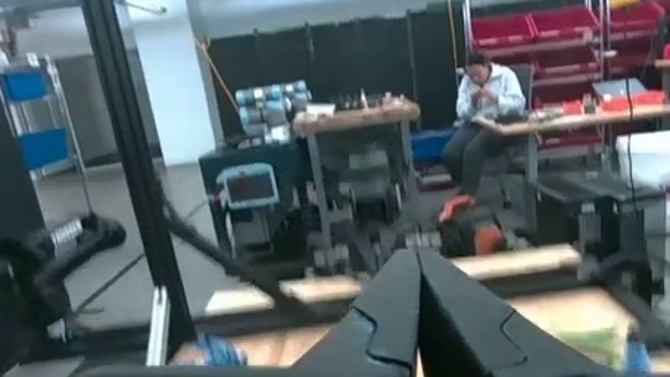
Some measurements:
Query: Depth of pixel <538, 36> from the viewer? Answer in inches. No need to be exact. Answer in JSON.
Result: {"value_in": 164}
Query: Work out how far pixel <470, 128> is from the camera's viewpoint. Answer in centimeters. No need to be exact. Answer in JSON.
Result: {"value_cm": 359}
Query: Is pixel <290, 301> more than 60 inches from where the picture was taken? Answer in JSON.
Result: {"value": false}
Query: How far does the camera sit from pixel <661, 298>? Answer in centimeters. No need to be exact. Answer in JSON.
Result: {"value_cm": 216}
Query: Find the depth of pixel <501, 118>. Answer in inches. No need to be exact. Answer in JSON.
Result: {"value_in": 133}
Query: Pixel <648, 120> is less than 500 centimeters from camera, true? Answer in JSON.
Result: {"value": true}
